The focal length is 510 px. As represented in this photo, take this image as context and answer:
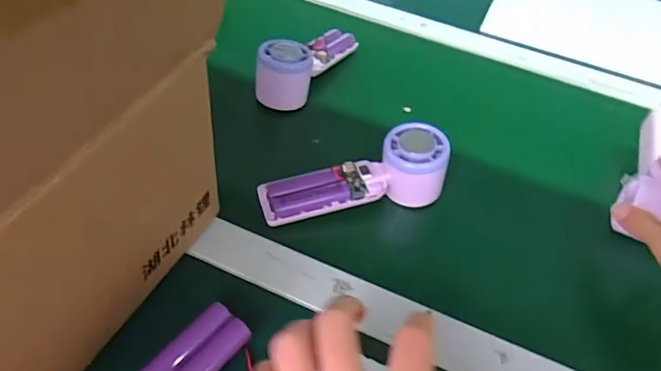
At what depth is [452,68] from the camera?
648mm

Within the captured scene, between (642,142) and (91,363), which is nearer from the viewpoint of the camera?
(91,363)

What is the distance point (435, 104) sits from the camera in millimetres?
622

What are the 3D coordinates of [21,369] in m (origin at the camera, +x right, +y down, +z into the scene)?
(-0.147, 0.088, 0.242)

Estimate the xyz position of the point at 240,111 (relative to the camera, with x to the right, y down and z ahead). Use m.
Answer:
(-0.095, -0.079, 0.541)

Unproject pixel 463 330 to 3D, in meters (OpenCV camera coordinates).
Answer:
(0.098, 0.106, 0.374)

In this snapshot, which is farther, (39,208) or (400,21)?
(400,21)

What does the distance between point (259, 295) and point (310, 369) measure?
0.156 metres

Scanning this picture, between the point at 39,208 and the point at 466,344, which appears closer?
the point at 39,208

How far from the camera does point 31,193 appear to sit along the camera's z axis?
206mm

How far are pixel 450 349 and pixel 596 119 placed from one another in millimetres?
352

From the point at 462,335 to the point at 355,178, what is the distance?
0.506 ft

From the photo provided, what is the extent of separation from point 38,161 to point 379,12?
0.582 metres

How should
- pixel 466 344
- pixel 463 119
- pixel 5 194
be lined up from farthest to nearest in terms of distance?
pixel 463 119 → pixel 466 344 → pixel 5 194

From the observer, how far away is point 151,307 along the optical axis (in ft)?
1.177

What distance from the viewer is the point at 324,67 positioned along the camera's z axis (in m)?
0.565

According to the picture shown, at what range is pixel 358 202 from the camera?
43.4cm

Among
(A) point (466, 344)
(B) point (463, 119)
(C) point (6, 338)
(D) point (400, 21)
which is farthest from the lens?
(D) point (400, 21)

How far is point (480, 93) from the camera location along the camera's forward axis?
62.5cm

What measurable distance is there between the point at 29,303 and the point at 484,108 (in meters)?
0.524

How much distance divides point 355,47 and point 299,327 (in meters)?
0.443

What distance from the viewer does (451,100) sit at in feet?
2.049

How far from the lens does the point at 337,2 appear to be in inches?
27.69
